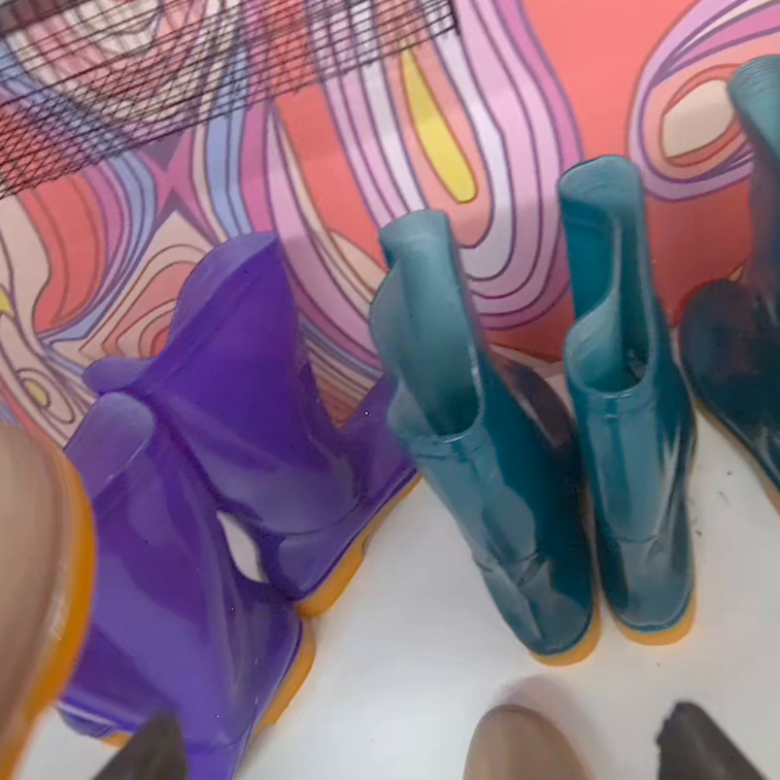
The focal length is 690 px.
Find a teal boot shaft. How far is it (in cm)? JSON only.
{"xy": [631, 396], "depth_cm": 28.0}
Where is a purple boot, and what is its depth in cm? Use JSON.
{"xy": [308, 482], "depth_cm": 51.1}
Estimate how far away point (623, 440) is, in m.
0.301
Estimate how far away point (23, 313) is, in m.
0.662
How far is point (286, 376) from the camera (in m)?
0.489
